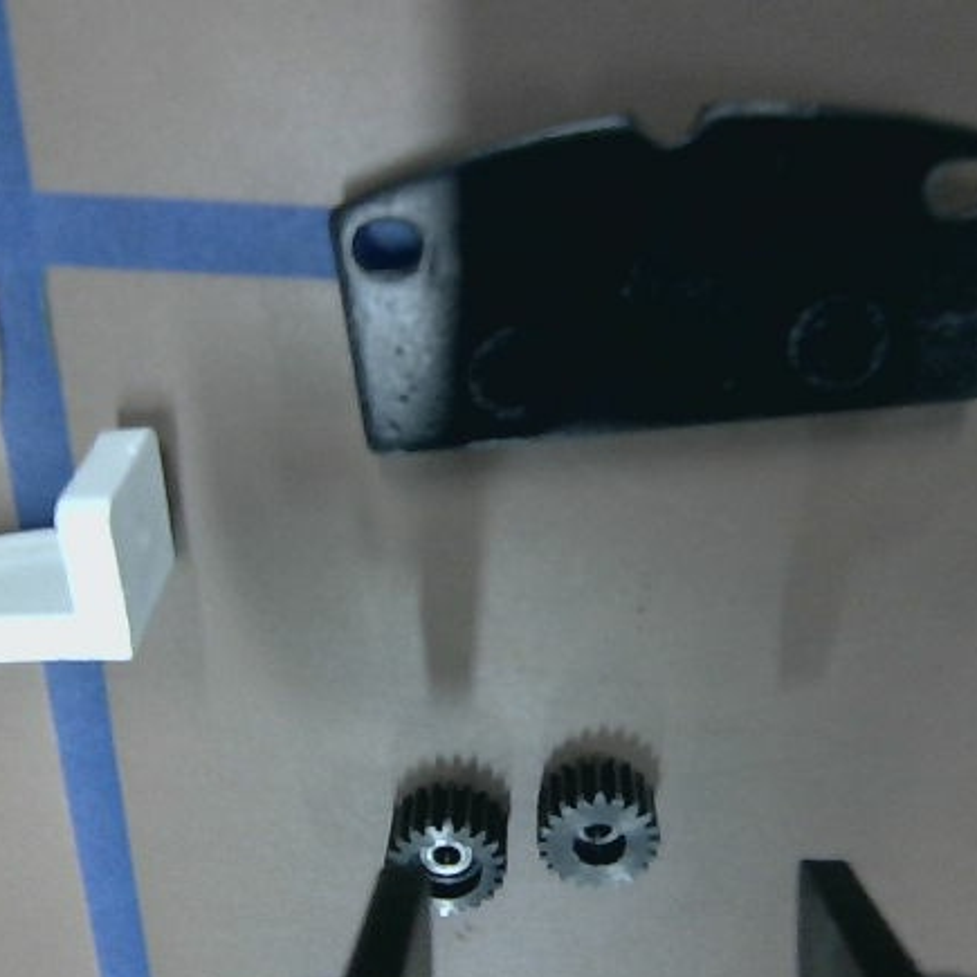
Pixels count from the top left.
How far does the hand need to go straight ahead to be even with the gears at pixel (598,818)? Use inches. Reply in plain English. The axial distance from the jaws to the gears at pixel (598,818) is 0.9in.
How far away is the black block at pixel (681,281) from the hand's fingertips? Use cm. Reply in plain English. The Euclidean distance from the gripper fingertips to the black block at pixel (681,281) is 9.5cm.
